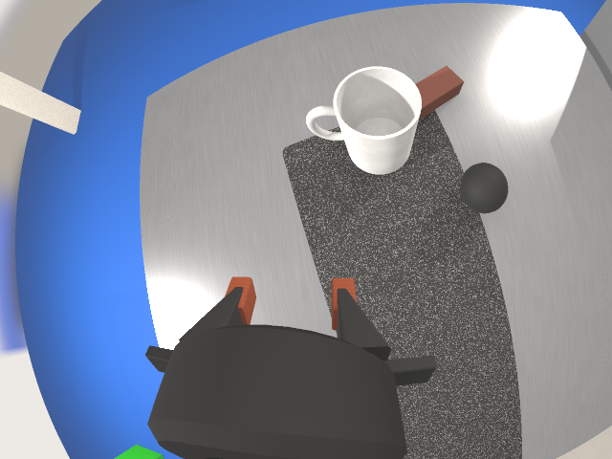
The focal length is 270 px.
please estimate depth for the ball at column 484, row 187
Answer in cm. Answer: 22.5 cm
please estimate depth for the mug at column 373, row 114
Answer in cm. Answer: 30.4 cm
please estimate depth for the block at column 438, row 89
Answer in cm. Answer: 26.7 cm
please estimate depth for pixel column 55, row 248
Answer in cm. Answer: 165.0 cm
